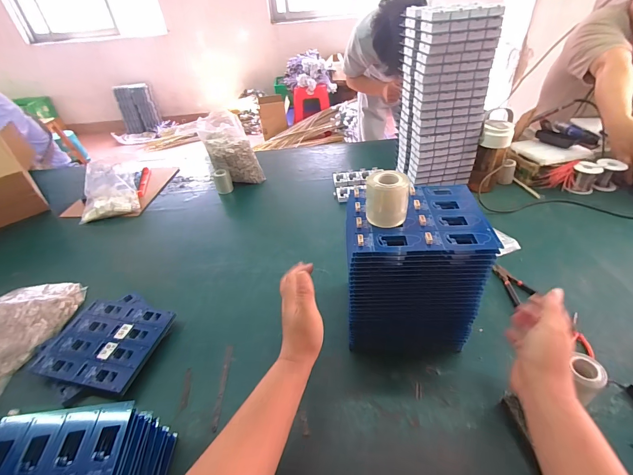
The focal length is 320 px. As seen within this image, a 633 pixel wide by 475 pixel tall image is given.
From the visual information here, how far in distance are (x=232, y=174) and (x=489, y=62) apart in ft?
2.435

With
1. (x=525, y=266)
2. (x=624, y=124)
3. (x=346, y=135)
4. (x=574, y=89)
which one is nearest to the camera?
(x=525, y=266)

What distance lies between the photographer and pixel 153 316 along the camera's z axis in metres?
0.634

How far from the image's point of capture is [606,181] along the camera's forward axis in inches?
35.09

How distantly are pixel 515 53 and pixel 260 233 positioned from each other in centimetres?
227.0

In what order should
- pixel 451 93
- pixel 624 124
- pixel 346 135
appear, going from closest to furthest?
pixel 451 93 → pixel 624 124 → pixel 346 135

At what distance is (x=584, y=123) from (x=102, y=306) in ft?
5.590

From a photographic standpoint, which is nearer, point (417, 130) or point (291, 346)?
point (291, 346)

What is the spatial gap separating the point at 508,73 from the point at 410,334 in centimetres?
241.8

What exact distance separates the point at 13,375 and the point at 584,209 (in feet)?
4.276

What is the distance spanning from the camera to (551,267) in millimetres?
683

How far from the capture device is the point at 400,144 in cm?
95.5

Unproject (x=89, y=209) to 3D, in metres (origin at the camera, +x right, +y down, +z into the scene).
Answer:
(-0.686, -0.085, 0.978)

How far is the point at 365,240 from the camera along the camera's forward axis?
0.440m

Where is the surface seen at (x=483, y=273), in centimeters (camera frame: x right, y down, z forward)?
(23.3, 5.0, 45.1)

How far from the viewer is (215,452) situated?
1.195 feet

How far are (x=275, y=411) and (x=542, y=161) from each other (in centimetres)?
92.8

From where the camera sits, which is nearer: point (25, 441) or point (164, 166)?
point (25, 441)

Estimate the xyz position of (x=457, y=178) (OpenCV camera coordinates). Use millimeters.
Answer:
(396, -166, 908)

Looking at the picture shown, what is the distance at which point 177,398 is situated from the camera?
52.4 centimetres

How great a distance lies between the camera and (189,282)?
2.368 feet

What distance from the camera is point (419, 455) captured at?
17.16 inches
